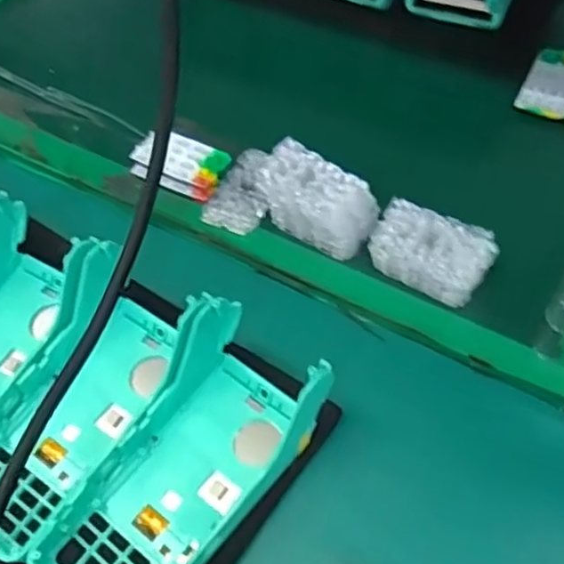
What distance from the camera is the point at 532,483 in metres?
0.469

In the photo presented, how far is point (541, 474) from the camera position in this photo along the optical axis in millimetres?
466

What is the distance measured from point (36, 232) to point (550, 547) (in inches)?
16.14

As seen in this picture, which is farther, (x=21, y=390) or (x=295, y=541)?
(x=295, y=541)

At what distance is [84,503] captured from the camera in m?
0.372

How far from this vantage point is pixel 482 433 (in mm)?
489

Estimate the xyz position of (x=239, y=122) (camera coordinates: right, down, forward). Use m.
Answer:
(-0.041, -0.158, 0.691)

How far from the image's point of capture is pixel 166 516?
0.369m

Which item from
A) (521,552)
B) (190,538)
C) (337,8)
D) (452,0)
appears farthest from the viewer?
(337,8)

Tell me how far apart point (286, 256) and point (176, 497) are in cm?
16.8

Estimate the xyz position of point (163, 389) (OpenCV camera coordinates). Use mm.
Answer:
(-67, 60, 387)

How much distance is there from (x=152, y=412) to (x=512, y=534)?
0.900 ft

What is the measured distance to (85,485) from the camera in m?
0.373

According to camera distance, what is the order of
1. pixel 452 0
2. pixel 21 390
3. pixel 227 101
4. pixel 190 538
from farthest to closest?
pixel 227 101 → pixel 452 0 → pixel 21 390 → pixel 190 538

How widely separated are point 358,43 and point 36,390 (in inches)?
16.21

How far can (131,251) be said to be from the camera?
0.250m

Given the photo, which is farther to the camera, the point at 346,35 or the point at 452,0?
the point at 346,35

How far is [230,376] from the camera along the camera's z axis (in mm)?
409

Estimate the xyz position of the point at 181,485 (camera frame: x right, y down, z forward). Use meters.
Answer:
(-0.055, 0.112, 0.378)

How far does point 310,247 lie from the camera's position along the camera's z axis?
45.7 cm

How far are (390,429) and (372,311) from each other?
114mm

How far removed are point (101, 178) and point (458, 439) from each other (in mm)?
324

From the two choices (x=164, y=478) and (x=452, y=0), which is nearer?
(x=164, y=478)
